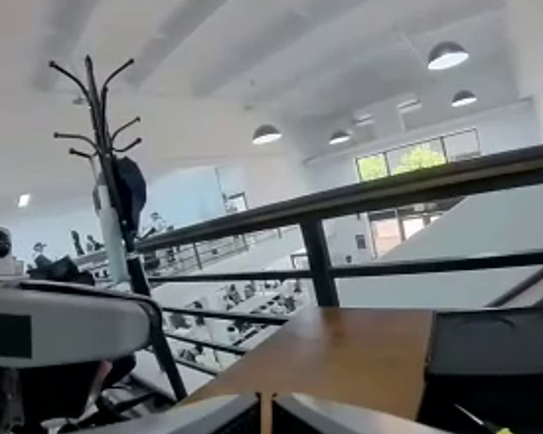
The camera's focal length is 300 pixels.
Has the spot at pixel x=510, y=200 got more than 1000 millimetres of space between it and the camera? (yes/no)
Yes

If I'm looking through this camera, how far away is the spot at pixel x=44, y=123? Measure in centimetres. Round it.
366 centimetres

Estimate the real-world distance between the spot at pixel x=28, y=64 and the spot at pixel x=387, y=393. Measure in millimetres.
4591 millimetres

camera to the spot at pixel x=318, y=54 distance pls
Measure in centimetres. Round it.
460 centimetres

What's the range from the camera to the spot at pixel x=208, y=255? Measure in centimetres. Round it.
648 centimetres

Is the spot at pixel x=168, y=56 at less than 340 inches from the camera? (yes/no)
Yes

